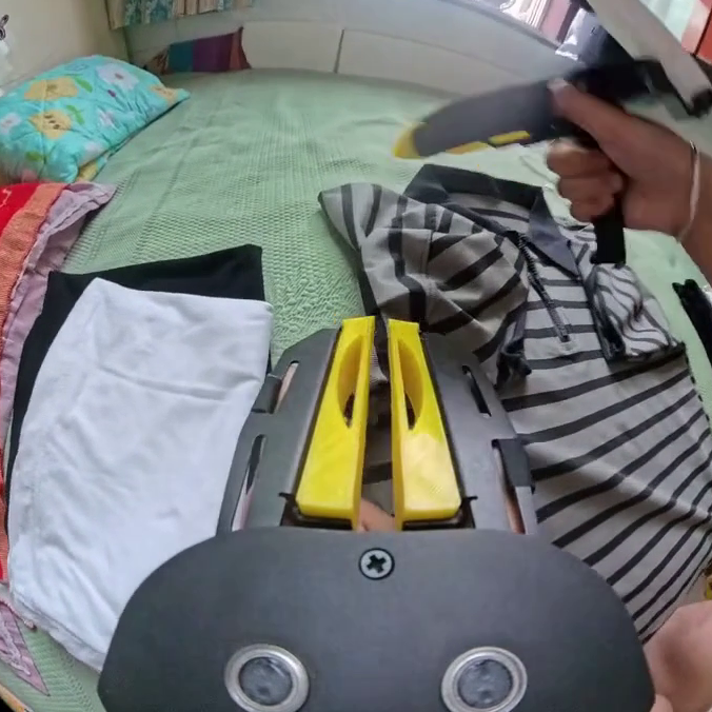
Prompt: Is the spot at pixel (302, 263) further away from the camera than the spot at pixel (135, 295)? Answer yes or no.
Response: yes

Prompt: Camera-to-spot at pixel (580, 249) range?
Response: Approximately 0.373 m.

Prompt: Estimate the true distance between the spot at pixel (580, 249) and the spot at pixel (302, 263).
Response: Roughly 0.430 m in a straight line.

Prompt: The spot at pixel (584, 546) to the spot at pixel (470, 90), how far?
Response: My estimate is 1.685 m.

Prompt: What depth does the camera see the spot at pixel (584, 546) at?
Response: About 0.203 m.

